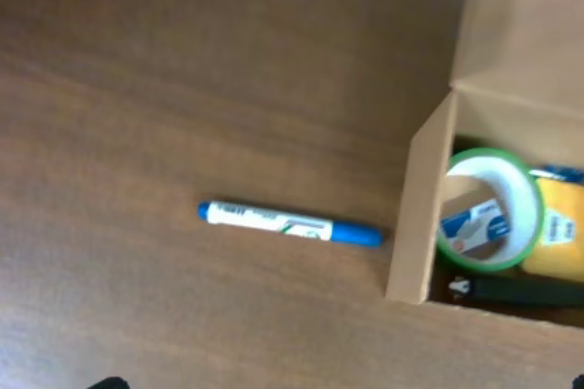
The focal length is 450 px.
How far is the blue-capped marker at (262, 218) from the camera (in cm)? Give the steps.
Physical size ≈ 14.0 cm
Opposite edges: (197, 209), (382, 237)
Size in pixels = √((382 − 197)² + (237 − 209)²) = 187 px
Distance from the camera = focal length × physical size ÷ size in pixels = 450 × 14.0 ÷ 187 = 33.7 cm
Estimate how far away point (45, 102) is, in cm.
33.8
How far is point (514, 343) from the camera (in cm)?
36.5
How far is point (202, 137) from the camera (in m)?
0.35
